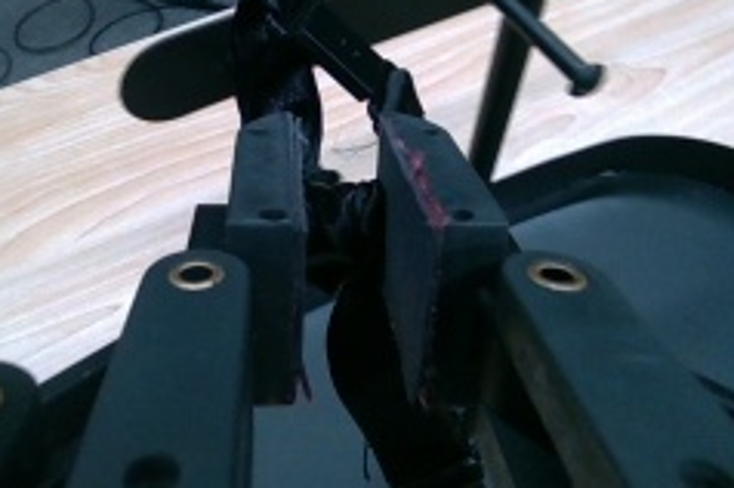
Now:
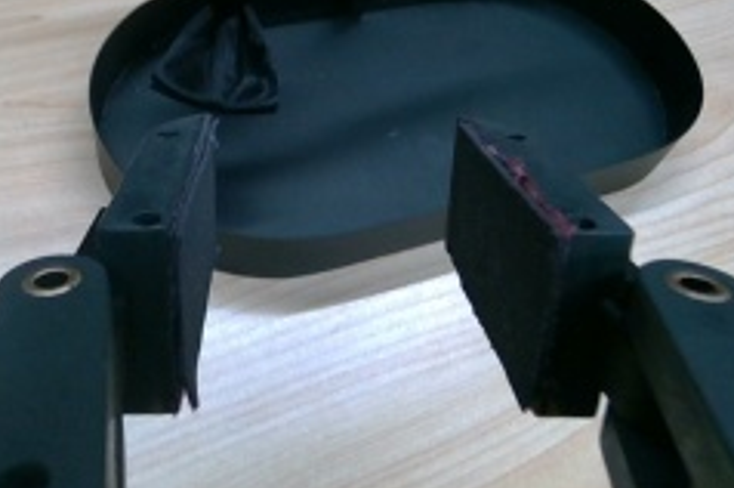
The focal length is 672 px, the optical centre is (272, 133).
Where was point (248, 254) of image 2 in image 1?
out of view
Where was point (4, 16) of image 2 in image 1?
[84, 313]
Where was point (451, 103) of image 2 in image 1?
hidden
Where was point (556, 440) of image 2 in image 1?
out of view
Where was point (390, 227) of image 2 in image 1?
out of view
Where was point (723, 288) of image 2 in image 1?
on the gripper
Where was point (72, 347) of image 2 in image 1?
on the gripper
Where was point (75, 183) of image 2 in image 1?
out of view
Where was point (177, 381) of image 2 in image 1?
on the gripper
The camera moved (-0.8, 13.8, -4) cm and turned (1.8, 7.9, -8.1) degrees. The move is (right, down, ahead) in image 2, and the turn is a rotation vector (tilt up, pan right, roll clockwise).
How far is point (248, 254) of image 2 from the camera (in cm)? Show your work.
Match in image 1: out of view, so can't triangulate
Estimated depth ≈ 24.7 cm
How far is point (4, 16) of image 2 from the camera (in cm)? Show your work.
Match in image 1: (84, 313)
Lens distortion: small
Without the rotation = (84, 313) rotated by (-1.8, -7.9, 8.1) degrees = (-50, 309)
Shift in y = 309 - 16 = 293 px
Pixels from centre = 309 - 133 = 176 px
Depth = (focal length * move down - pixels from centre * move ahead) / shift = (672 * 13.8 - 176 * (-4)) / 293 = (9273.6 - (-704)) / 293 = 9977.6 / 293 = 34.1 cm
